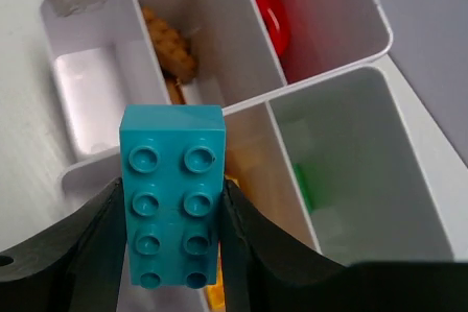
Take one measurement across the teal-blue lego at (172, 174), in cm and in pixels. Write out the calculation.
Physical span ≈ 6.3 cm
Edge pixels: (172, 105), (172, 284)
Span in pixels = 284 − 105 = 179 px
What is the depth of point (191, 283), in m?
0.146
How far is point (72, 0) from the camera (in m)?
0.227
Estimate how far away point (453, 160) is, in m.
0.342
